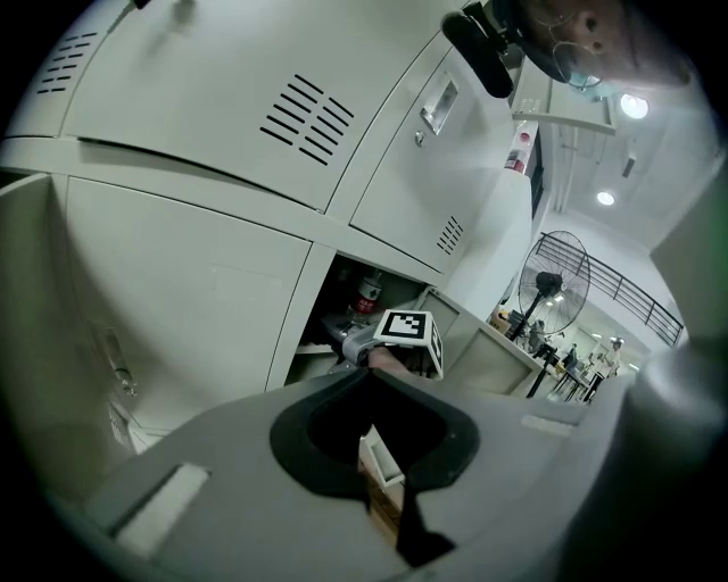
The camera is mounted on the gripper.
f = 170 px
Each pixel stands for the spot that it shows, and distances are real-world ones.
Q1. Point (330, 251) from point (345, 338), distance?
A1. ~11.9 cm.

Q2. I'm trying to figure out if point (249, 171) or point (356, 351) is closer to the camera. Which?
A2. Point (249, 171).

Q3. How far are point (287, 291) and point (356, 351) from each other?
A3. ~11.0 cm.

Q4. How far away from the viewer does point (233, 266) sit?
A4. ~13.3 cm.

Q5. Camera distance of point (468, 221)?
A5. ~30.6 cm.

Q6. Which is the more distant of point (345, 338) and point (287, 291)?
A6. Point (345, 338).

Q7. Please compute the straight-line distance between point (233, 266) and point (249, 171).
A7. ~8.4 cm.

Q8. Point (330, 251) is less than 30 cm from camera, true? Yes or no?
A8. Yes.

